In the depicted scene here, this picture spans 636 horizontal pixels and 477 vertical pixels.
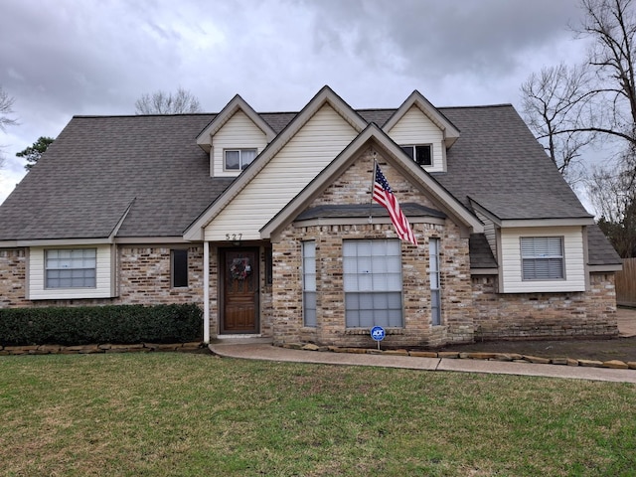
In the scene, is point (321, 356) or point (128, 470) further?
point (321, 356)

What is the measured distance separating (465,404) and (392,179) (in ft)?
19.2

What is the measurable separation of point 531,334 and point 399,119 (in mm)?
6796

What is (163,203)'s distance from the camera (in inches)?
525

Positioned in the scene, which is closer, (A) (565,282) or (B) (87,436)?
(B) (87,436)

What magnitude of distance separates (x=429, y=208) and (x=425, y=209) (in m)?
0.20

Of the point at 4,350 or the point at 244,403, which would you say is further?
the point at 4,350

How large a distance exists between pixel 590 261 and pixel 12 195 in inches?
617

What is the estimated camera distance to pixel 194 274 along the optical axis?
1251cm

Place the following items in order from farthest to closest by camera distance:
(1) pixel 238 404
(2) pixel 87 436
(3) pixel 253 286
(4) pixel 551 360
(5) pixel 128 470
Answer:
(3) pixel 253 286, (4) pixel 551 360, (1) pixel 238 404, (2) pixel 87 436, (5) pixel 128 470

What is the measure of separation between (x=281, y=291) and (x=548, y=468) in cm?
699

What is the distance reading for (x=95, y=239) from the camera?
1194 cm

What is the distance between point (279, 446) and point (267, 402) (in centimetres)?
152

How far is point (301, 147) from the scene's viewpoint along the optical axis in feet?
39.5

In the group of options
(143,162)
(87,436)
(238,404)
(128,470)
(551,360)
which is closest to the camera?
(128,470)

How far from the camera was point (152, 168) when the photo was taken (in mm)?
14617

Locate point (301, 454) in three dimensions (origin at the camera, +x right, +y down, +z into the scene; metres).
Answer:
(-0.16, 2.14, 4.65)

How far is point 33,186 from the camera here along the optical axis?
13.9 m

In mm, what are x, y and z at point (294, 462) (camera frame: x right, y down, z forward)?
(-222, 2133, 4473)

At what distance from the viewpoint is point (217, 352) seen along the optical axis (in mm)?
10203

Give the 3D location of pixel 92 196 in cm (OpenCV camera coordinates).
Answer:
(-649, -122, 1355)

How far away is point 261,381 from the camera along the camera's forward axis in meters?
7.51

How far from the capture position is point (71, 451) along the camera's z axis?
191 inches
